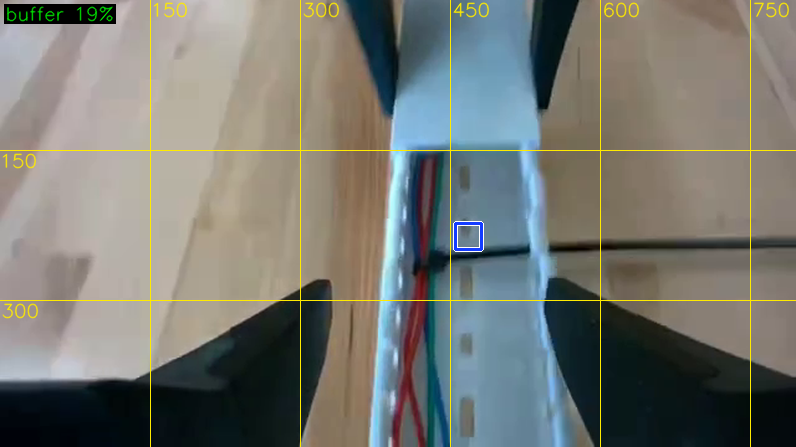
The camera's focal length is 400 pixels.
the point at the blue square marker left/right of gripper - Right
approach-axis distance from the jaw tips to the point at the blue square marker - 7 centimeters
